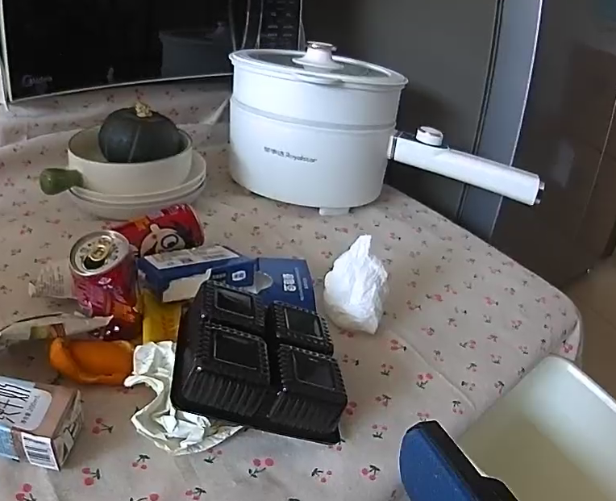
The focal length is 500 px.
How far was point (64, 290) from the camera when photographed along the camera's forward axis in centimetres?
38.8

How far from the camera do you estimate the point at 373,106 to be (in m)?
0.57

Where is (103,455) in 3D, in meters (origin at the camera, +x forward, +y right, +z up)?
(0.282, -0.129, -0.134)

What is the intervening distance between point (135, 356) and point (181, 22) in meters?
0.51

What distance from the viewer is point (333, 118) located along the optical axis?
1.842 feet

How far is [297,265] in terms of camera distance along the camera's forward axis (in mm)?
468

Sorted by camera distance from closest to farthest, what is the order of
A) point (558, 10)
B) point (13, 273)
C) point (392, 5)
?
point (13, 273) → point (558, 10) → point (392, 5)

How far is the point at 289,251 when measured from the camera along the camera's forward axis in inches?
20.79

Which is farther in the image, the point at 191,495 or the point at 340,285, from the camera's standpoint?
the point at 340,285

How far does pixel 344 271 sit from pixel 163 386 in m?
0.20

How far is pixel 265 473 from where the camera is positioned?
0.29 metres

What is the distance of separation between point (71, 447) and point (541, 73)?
2.374 ft

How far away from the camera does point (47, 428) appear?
24.8 cm

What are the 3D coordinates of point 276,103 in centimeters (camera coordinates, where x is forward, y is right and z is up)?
(56.2, -3.3, 17.1)

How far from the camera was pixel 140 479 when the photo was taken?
0.27 meters

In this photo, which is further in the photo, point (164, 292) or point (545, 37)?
point (545, 37)

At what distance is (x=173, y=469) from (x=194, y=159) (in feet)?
1.36

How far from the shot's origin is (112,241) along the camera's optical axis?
35.6 cm

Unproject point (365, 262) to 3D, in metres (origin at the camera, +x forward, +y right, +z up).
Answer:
(0.418, 0.049, -0.010)

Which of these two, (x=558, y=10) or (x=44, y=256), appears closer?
(x=44, y=256)

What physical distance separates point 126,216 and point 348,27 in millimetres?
595

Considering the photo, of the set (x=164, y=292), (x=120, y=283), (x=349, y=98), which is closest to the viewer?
(x=120, y=283)

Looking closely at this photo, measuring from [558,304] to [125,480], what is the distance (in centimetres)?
48.4
